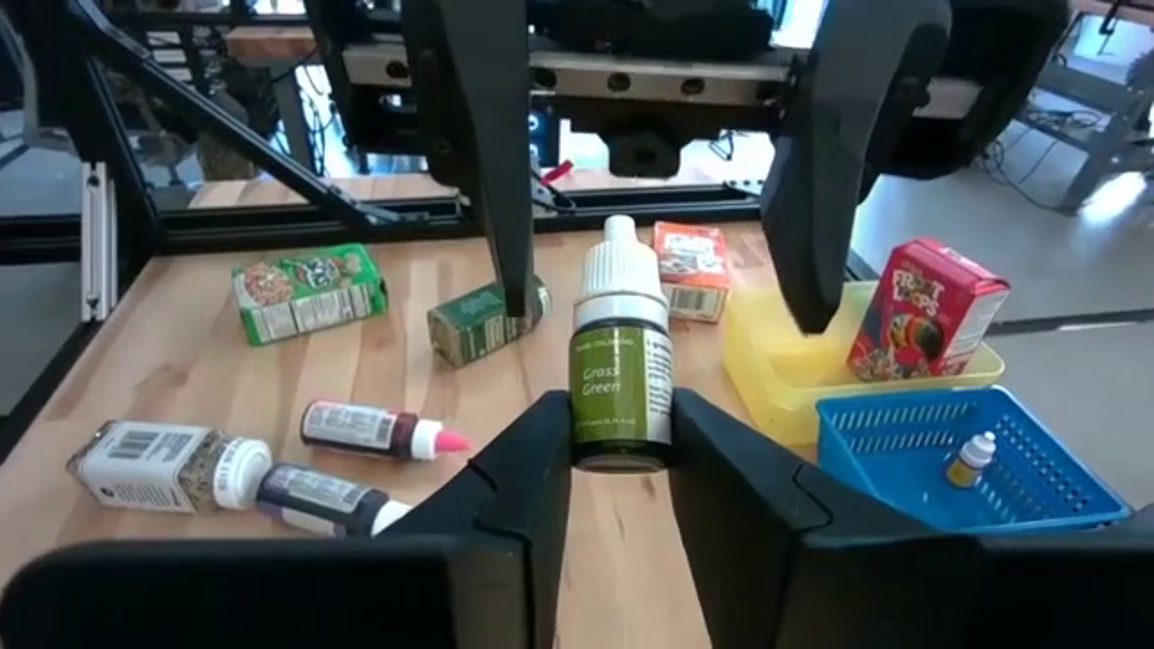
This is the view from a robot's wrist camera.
From the camera's perspective, is 'to the right of the dropper bottle at (619,343)' a wrong description of where the white cap at (246,458) is?
yes

If paint floods the photo upward from the bottom, does the dropper bottle at (619,343) stay clear of it longer than the white cap at (246,458)?
yes

If a second camera were placed far out along the first camera's view direction, facing back at it, which object would it see as closer, the white cap at (246,458) or the dropper bottle at (619,343)?
the white cap

Which way do you tap the white cap at (246,458), right or left in this view, to close the gap between it and the dropper bottle at (619,343)?
right

